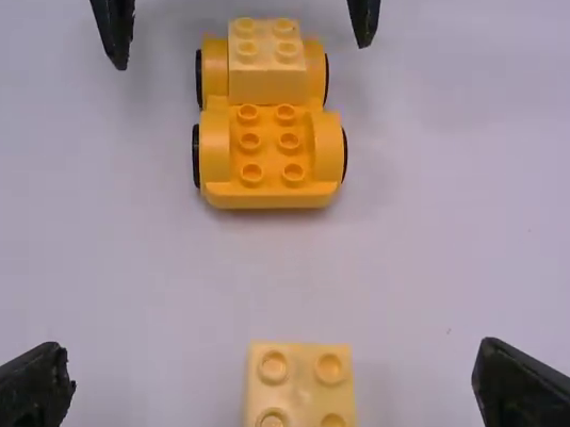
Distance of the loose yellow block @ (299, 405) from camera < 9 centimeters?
nope
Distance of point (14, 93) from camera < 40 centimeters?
yep
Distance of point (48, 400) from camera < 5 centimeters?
nope
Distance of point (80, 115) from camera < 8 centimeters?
nope
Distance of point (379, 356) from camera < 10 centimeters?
nope
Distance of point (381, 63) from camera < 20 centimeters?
nope
